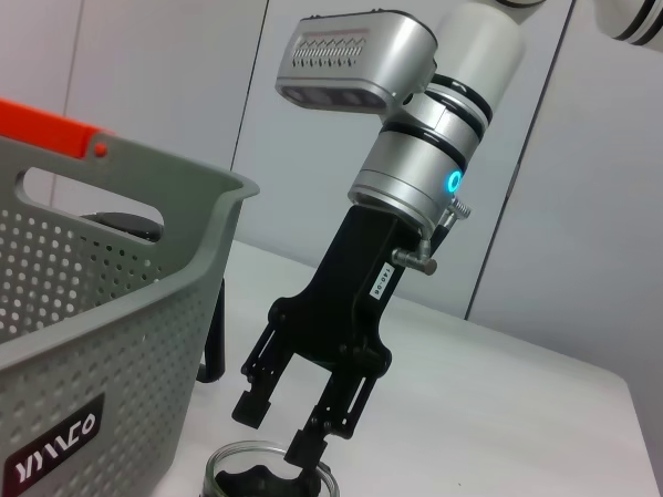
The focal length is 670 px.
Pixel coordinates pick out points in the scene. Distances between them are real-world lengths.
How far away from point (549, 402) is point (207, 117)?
536 millimetres

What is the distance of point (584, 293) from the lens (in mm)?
894

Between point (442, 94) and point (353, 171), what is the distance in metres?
0.567

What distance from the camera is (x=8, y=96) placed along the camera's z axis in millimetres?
543

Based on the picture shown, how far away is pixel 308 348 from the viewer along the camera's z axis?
0.382m

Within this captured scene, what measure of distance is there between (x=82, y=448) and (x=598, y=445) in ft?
1.709

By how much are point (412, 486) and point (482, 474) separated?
0.075 metres

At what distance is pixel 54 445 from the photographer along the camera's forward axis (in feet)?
0.859

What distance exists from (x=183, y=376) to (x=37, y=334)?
0.527 ft

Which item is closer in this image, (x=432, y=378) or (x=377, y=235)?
(x=377, y=235)

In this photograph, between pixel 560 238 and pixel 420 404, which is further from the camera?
pixel 560 238

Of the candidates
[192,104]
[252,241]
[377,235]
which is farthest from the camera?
[252,241]

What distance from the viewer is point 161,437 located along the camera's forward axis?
37.8 centimetres

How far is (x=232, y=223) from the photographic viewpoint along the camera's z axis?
373mm

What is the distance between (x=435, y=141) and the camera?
1.228 feet

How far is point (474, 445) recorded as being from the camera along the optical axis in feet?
1.904

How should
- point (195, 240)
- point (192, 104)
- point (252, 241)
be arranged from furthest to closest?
point (252, 241)
point (192, 104)
point (195, 240)

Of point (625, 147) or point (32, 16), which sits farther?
point (625, 147)

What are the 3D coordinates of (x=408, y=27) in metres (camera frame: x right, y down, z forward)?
(0.038, -0.110, 0.338)

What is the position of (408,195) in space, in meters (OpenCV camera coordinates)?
(0.042, -0.029, 0.370)

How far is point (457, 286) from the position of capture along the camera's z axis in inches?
36.68

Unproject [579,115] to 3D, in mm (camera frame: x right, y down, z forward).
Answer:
(311, -167, 860)

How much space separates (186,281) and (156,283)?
1.8 cm
